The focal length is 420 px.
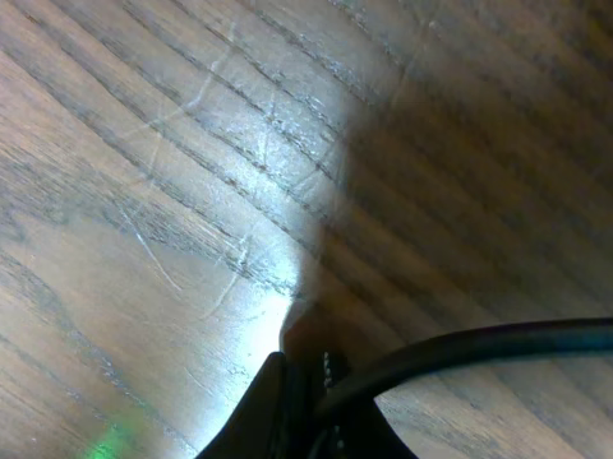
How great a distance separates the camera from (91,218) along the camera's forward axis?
0.307 feet

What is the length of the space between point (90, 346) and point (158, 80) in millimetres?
77

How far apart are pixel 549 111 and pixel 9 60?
0.099 metres

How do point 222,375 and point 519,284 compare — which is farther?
point 222,375

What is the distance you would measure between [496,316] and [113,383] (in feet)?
0.336

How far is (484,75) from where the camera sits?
6.2 cm

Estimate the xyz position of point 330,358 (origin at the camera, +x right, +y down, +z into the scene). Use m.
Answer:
(0.005, 0.028, 0.088)

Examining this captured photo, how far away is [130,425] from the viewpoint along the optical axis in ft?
0.406

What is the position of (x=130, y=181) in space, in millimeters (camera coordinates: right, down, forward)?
(-37, -10, 87)

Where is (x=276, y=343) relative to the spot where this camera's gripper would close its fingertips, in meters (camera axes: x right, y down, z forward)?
(-0.007, -0.008, 0.000)

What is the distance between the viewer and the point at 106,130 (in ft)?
0.272

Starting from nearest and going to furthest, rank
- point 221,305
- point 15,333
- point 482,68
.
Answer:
point 482,68 → point 221,305 → point 15,333

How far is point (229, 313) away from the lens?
0.095m

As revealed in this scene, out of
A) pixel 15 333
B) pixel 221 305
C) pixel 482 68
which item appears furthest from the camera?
pixel 15 333

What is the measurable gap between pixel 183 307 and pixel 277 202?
3.8 centimetres

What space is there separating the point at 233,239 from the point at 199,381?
0.147 feet

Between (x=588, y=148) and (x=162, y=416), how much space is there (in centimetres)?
12.0

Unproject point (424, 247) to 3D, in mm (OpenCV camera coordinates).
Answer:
(22, 3, 77)

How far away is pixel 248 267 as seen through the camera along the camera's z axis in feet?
0.290

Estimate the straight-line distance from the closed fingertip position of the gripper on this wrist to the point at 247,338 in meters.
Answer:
0.016

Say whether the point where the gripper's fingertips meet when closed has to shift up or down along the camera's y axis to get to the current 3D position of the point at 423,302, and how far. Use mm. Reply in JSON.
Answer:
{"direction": "up", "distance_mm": 19}

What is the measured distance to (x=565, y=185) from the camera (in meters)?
0.066

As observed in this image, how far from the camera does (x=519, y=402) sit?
8.6 centimetres

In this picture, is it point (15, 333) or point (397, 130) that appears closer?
point (397, 130)

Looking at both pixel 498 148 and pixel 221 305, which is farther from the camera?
pixel 221 305

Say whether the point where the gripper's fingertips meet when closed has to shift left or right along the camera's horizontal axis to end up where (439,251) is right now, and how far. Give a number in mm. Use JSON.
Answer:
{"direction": "right", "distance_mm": 25}

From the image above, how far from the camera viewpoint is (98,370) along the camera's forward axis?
11.6 centimetres
